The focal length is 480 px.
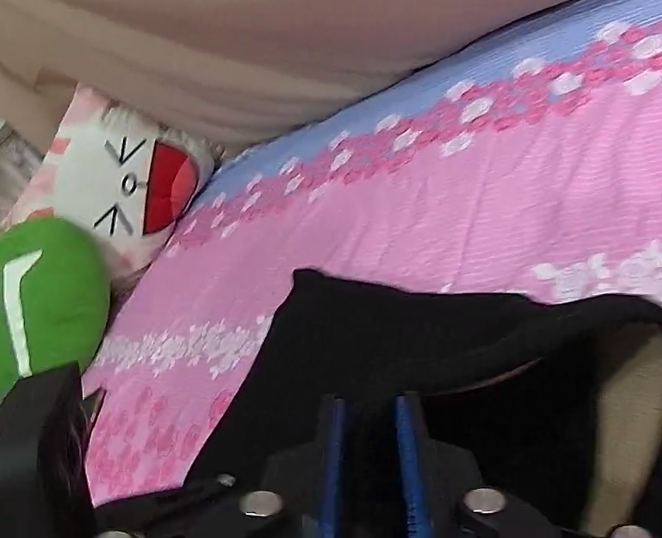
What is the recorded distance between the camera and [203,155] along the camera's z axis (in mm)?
938

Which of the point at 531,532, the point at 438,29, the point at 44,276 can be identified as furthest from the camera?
the point at 44,276

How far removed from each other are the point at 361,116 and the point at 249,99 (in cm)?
19.6

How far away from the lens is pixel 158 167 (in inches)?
35.09

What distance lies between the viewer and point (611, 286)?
23.7cm

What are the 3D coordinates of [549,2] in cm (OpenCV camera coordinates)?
(24.2, -30.9, 44.4)

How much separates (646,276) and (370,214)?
288mm

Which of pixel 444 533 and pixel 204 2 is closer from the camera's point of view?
pixel 444 533

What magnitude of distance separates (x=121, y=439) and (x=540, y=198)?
1.744 feet

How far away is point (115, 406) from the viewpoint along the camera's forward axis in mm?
598

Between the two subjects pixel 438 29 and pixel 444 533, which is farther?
pixel 438 29

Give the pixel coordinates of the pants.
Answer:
(480, 384)

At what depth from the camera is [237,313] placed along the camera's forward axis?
0.522m

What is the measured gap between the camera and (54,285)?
769 millimetres

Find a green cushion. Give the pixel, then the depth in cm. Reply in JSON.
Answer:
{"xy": [42, 305], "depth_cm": 75.8}

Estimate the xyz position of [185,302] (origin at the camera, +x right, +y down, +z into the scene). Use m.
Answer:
(-0.206, 0.045, 0.654)

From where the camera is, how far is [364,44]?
22.28 inches

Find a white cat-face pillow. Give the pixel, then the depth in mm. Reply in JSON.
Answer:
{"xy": [116, 173], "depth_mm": 859}

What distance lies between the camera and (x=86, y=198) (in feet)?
2.771

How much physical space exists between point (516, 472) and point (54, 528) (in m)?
0.185
